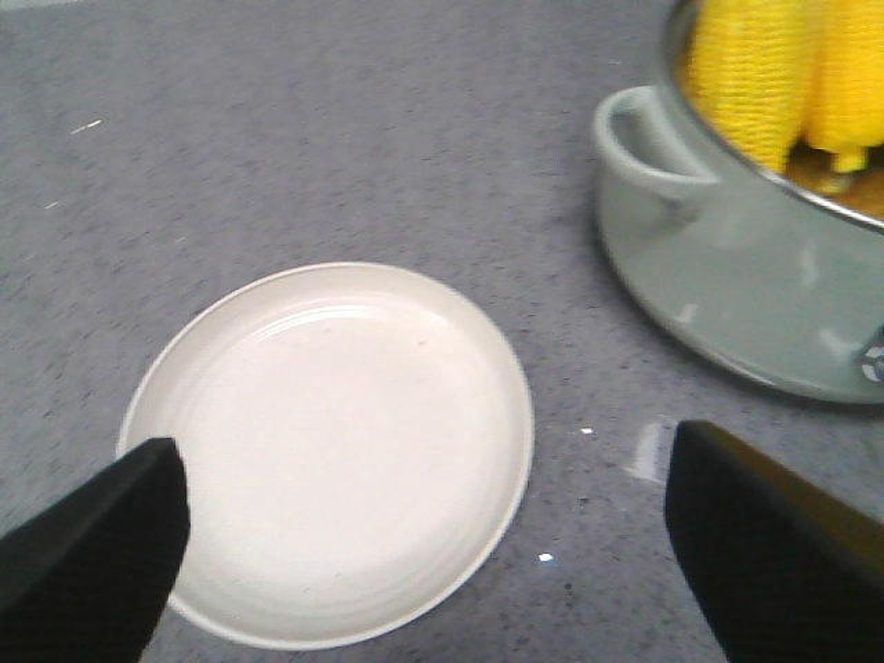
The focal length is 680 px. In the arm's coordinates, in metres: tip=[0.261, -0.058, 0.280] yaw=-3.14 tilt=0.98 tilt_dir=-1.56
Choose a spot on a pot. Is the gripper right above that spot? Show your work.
Pot: at (760, 270)
Going straight down, the gripper lands at: (416, 656)
Gap right in the picture ≈ 0.151 m
Gap up in the picture ≈ 0.144 m
Picture right, in the arm's axes = (cos(yaw), sin(yaw)) = (cos(-3.14), sin(-3.14)) = (-1.000, -0.002)
Picture up, in the arm's axes = (-sin(yaw), cos(yaw)) = (0.002, -1.000)
Move = gap right × picture right + gap up × picture up = 0.151 × (-1.000, -0.002) + 0.144 × (0.002, -1.000) = (-0.151, -0.144) m
Target = tip + move = (0.261, -0.058) + (-0.151, -0.144) = (0.110, -0.202) m
Length of the move = √((-0.151)² + (-0.144)²) = 0.209 m
Lined up (within 0.02 m)? 0.209 ≥ 0.02, so no
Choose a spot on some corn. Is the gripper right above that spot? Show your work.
Corn: at (846, 116)
Going straight down, the gripper lands at: (416, 656)
Gap right in the picture ≈ 0.224 m
Gap up in the picture ≈ 0.246 m
Picture right, in the arm's axes = (cos(yaw), sin(yaw)) = (cos(-3.14), sin(-3.14)) = (-1.000, -0.002)
Picture up, in the arm's axes = (-sin(yaw), cos(yaw)) = (0.002, -1.000)
Move = gap right × picture right + gap up × picture up = 0.224 × (-1.000, -0.002) + 0.246 × (0.002, -1.000) = (-0.224, -0.246) m
Target = tip + move = (0.261, -0.058) + (-0.224, -0.246) = (0.037, -0.304) m
Length of the move = √((-0.224)² + (-0.246)²) = 0.333 m
Lined up (within 0.02 m)? 0.333 ≥ 0.02, so no
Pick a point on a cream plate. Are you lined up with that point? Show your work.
Cream plate: at (346, 404)
Going straight down, the gripper lands at: (416, 656)
Gap right in the picture ≈ -0.037 m
Gap up in the picture ≈ 0.115 m
Picture right, in the arm's axes = (cos(yaw), sin(yaw)) = (cos(-3.14), sin(-3.14)) = (-1.000, -0.002)
Picture up, in the arm's axes = (-sin(yaw), cos(yaw)) = (0.002, -1.000)
Move = gap right × picture right + gap up × picture up = -0.037 × (-1.000, -0.002) + 0.115 × (0.002, -1.000) = (0.037, -0.115) m
Target = tip + move = (0.261, -0.058) + (0.037, -0.115) = (0.298, -0.173) m
Length of the move = √(0.037² + (-0.115)²) = 0.121 m
Lined up (within 0.02 m)? 0.121 ≥ 0.02, so no
